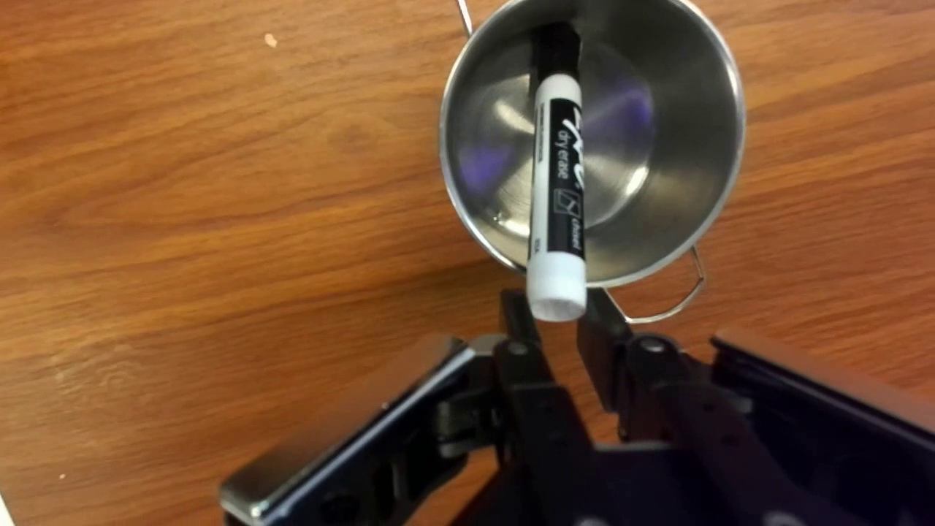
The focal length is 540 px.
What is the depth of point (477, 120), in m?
0.229
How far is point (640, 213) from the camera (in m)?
0.214
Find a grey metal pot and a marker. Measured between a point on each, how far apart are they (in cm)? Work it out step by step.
Grey metal pot: at (705, 95), depth ≈ 17.5 cm
Marker: at (559, 182), depth ≈ 16.7 cm
Difference across the image ≈ 5.7 cm
Depth difference = 17.5 - 16.7 = 0.8 cm
Distance = √(difference across the image² + depth difference²) = √(5.7² + 0.8²) = 5.8 cm
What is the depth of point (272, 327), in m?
0.253
